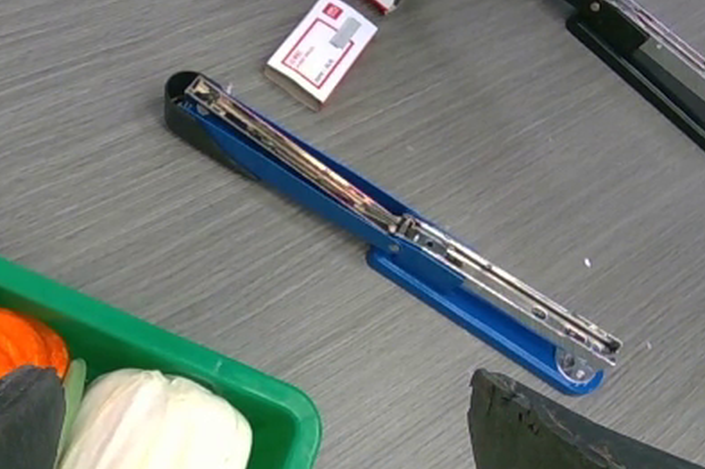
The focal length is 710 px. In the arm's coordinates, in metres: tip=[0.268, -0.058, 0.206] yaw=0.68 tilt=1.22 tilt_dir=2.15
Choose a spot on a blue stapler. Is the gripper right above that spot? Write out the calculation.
Blue stapler: pixel (482, 298)
Spot straight below the gripper: (185, 451)
Error right in the picture ≈ 0.165 m
Error up in the picture ≈ 0.091 m
Picture right, in the arm's axes = (cos(yaw), sin(yaw)) = (cos(0.68), sin(0.68)) = (0.778, 0.629)
Picture up, in the arm's axes = (-sin(yaw), cos(yaw)) = (-0.629, 0.778)
Move = error right × picture right + error up × picture up = 0.165 × (0.778, 0.629) + 0.091 × (-0.629, 0.778) = (0.071, 0.175) m
New position = tip + move = (0.268, -0.058) + (0.071, 0.175) = (0.339, 0.117) m
Distance to move = √(0.071² + 0.175²) = 0.189 m
Lined up (within 0.02 m)? 0.189 ≥ 0.02, so no
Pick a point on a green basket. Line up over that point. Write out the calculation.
Green basket: pixel (104, 337)
Spot straight below the gripper: (185, 451)
Error right in the picture ≈ -0.032 m
Error up in the picture ≈ 0.045 m
Picture right, in the arm's axes = (cos(yaw), sin(yaw)) = (cos(0.68), sin(0.68)) = (0.778, 0.629)
Picture up, in the arm's axes = (-sin(yaw), cos(yaw)) = (-0.629, 0.778)
Move = error right × picture right + error up × picture up = -0.032 × (0.778, 0.629) + 0.045 × (-0.629, 0.778) = (-0.053, 0.015) m
New position = tip + move = (0.268, -0.058) + (-0.053, 0.015) = (0.215, -0.043) m
Distance to move = √((-0.053)² + 0.015²) = 0.055 m
Lined up before moving (within 0.02 m)? 0.055 ≥ 0.02, so no
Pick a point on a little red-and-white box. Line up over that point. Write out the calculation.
Little red-and-white box: pixel (331, 38)
Spot straight below the gripper: (185, 451)
Error right in the picture ≈ 0.084 m
Error up in the picture ≈ 0.246 m
Picture right, in the arm's axes = (cos(yaw), sin(yaw)) = (cos(0.68), sin(0.68)) = (0.778, 0.629)
Picture up, in the arm's axes = (-sin(yaw), cos(yaw)) = (-0.629, 0.778)
Move = error right × picture right + error up × picture up = 0.084 × (0.778, 0.629) + 0.246 × (-0.629, 0.778) = (-0.089, 0.244) m
New position = tip + move = (0.268, -0.058) + (-0.089, 0.244) = (0.179, 0.186) m
Distance to move = √((-0.089)² + 0.244²) = 0.260 m
Lined up before moving (within 0.02 m)? 0.260 ≥ 0.02, so no
